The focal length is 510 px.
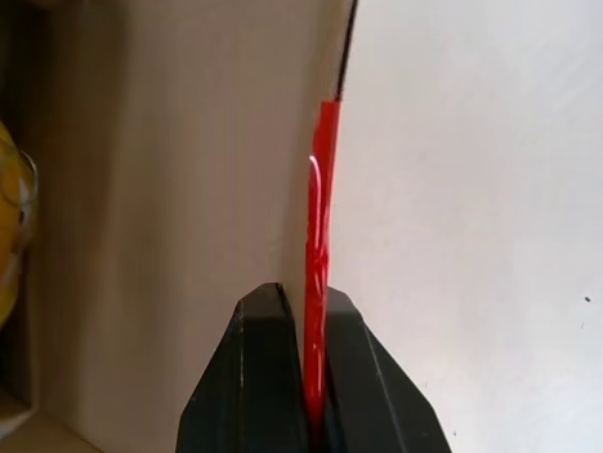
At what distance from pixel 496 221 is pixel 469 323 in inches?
1.63

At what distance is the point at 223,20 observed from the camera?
0.446ft

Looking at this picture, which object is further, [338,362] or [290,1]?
[290,1]

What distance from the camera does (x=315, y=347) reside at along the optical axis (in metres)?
0.065

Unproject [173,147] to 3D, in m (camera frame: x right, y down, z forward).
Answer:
(-0.036, -0.022, 0.142)

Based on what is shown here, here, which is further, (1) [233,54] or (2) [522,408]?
(2) [522,408]

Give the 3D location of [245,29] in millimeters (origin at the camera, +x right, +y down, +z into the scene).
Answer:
(-15, -51, 132)

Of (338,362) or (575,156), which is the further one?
(575,156)

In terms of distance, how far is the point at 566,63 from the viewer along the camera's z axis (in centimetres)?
20.5

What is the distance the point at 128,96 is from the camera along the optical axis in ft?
0.501

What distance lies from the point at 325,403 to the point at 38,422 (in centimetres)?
14.2

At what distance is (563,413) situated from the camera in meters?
0.205

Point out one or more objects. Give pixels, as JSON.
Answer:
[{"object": "red tape", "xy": [317, 240]}]

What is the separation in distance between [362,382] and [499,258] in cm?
15.7

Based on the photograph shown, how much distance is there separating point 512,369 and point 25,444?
0.591 feet

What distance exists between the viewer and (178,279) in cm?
13.6

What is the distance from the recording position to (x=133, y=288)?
145mm

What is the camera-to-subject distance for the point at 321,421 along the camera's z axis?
0.202ft
